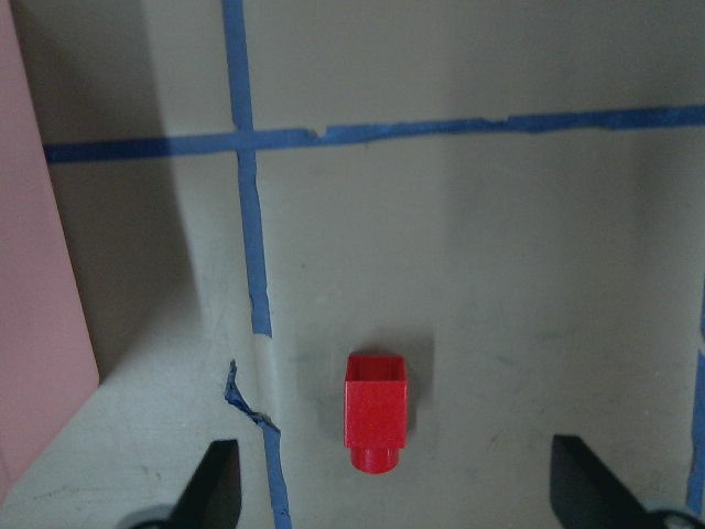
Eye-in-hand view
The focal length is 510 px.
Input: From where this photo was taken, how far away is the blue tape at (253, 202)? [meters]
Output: 0.263 m.
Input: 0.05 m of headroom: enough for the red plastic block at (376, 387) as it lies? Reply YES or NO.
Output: YES.
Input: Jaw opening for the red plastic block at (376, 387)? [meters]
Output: 0.031 m.
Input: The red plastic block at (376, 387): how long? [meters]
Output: 0.060 m.
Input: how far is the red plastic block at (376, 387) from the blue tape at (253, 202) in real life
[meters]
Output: 0.112 m.
